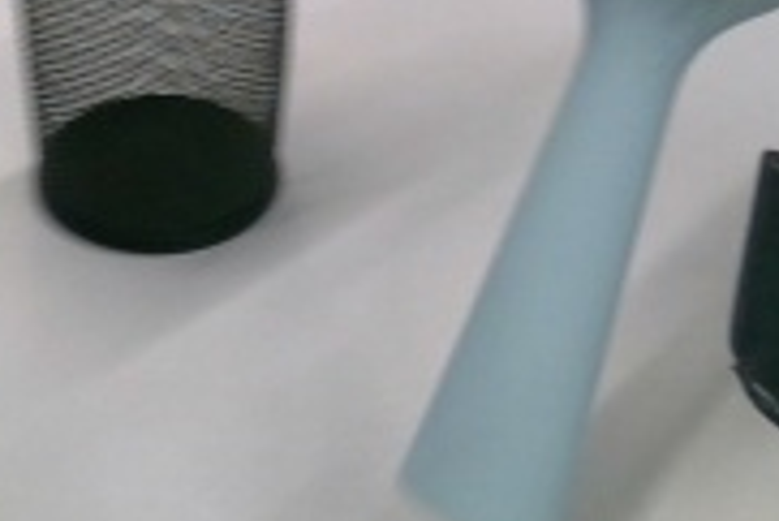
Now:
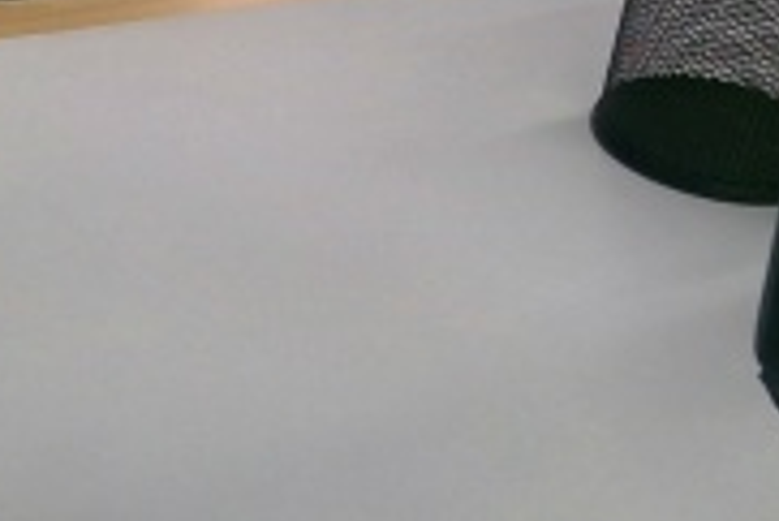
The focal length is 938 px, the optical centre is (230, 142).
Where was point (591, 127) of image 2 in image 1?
[36, 182]
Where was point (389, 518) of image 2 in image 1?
out of view
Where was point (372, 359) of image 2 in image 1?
out of view
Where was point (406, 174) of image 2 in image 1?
out of view
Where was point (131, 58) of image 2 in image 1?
out of view
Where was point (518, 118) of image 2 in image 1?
out of view
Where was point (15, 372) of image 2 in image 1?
out of view
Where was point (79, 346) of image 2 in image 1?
out of view
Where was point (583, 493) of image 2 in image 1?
out of view
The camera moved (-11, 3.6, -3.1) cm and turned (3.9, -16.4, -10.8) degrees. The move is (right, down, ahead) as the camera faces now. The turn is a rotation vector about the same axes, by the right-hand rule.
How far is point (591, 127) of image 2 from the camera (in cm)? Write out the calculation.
Match in image 1: (36, 182)
Lens distortion: small
Corrected for the turn = (36, 182) rotated by (-3.9, 16.4, 10.8) degrees = (296, 234)
Shift in x = 296 - 591 = -295 px
Pixels from centre = 296 - 230 = 66 px
Depth = (focal length * move right - pixels from centre * move ahead) / shift = (938 * (-11) - 66 * (-3.1)) / (-295) = (-10318 - (-204.6)) / (-295) = -10113.4 / (-295) = 34.3 cm
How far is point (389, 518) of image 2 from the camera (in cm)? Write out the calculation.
Match in image 1: out of view, so can't triangulate
Estimated depth ≈ 20.0 cm
